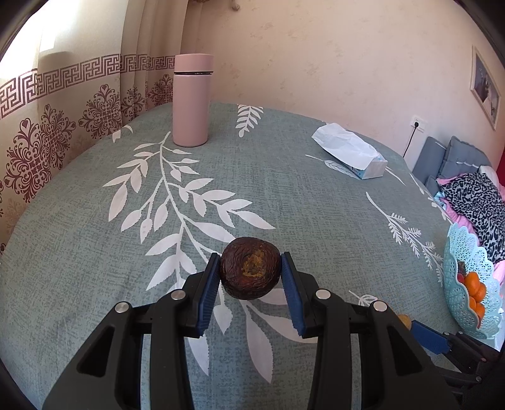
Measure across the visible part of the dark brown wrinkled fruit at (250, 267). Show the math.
True size ≈ 3.9 cm
Edges: (248, 300), (252, 237)
Apparent size = √((252 − 248)² + (300 − 237)²) = 63 px
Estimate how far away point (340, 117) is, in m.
0.980
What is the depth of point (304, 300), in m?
0.075
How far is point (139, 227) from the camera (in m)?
0.171
